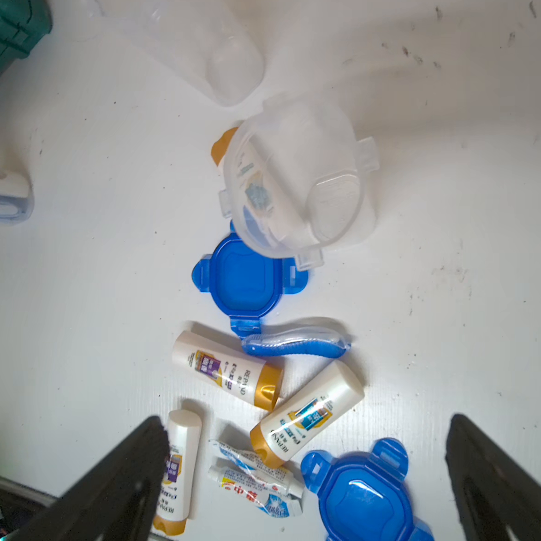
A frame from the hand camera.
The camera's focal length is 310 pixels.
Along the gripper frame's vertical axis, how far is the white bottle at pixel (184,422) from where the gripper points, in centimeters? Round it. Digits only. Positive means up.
-20
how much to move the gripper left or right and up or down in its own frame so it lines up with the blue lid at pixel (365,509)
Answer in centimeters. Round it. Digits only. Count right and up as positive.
+6, -24
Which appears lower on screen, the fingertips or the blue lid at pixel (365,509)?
the blue lid at pixel (365,509)
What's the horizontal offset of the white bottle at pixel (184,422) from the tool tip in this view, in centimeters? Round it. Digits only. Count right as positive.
-13
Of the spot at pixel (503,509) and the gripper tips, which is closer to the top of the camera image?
the gripper tips
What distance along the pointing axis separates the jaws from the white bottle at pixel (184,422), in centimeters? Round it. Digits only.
16
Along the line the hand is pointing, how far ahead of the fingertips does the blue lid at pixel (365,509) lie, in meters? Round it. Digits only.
0.10
